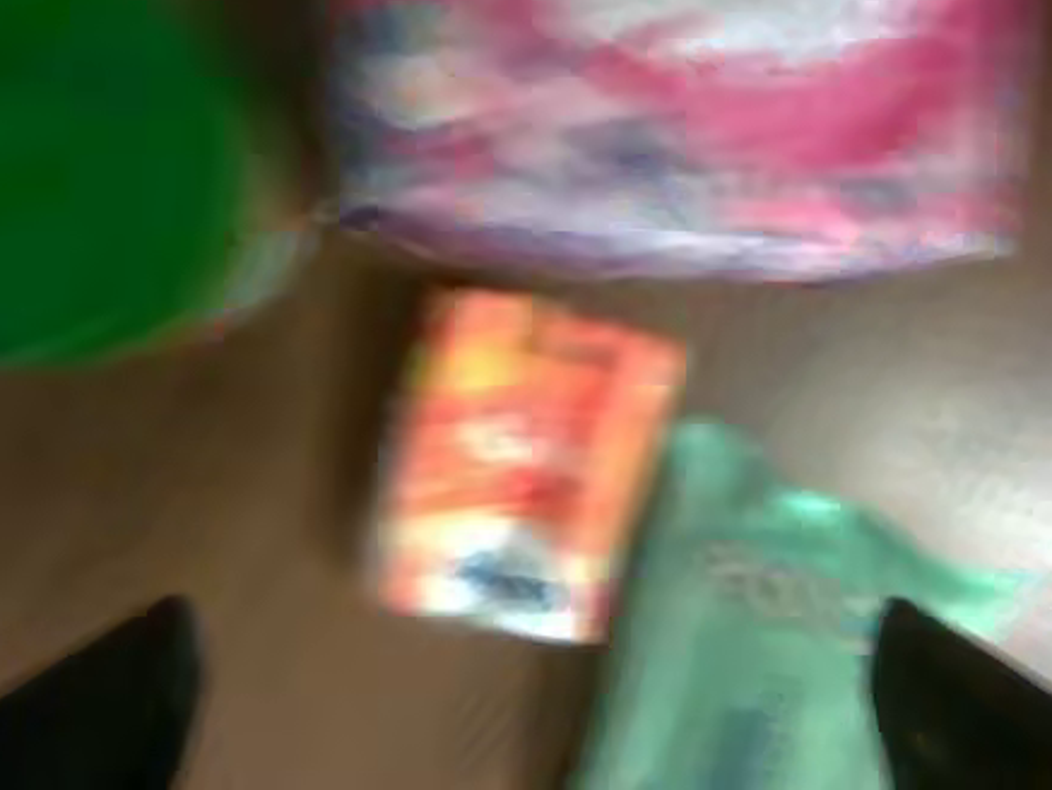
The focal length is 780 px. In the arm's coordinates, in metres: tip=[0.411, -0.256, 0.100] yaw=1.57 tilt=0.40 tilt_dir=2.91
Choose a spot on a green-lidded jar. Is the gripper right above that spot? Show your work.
Green-lidded jar: at (15, 225)
Going straight down, the gripper lands at: (489, 490)
Gap right in the picture: about -0.070 m
Gap up in the picture: about 0.052 m
Picture right, in the arm's axes = (cos(yaw), sin(yaw)) = (cos(1.57), sin(1.57)) = (0.001, 1.000)
Picture up, in the arm's axes = (-sin(yaw), cos(yaw)) = (-1.000, 0.001)
Move = gap right * picture right + gap up * picture up = -0.070 * (0.001, 1.000) + 0.052 * (-1.000, 0.001) = (-0.052, -0.070) m
Target = tip + move = (0.411, -0.256) + (-0.052, -0.070) = (0.359, -0.326) m
Length of the move = sqrt((-0.052)^2 + (-0.070)^2) = 0.087 m
Lined up (within 0.02 m)? 0.087 >= 0.02, so no
